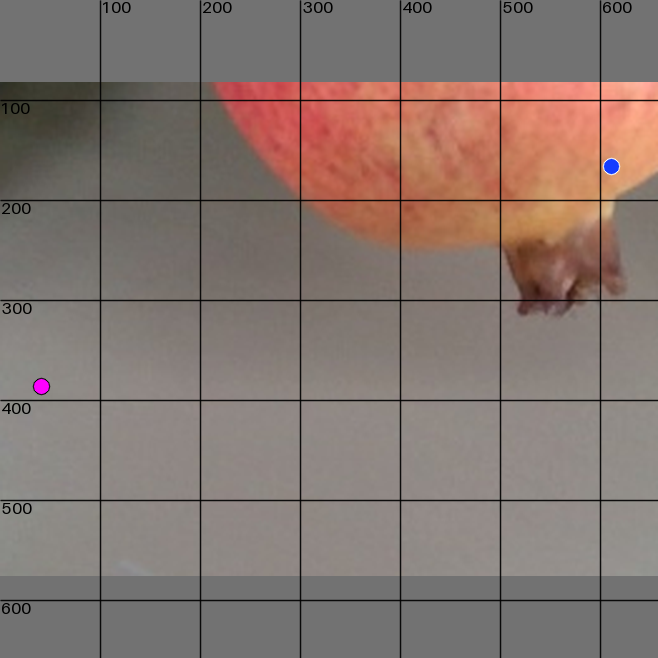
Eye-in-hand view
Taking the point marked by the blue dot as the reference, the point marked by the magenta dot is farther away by 0.161 m.
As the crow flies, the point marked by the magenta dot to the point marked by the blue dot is 0.204 m.
